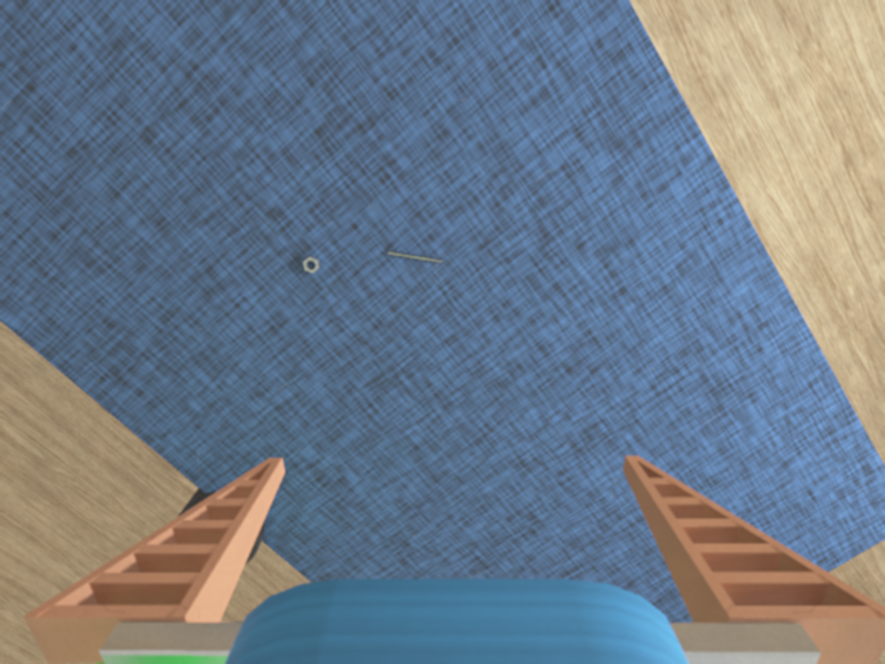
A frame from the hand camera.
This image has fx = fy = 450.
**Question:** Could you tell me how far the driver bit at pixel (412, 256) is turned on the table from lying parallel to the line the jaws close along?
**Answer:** 10°.

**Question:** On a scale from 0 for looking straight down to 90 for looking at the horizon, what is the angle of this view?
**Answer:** 18°.

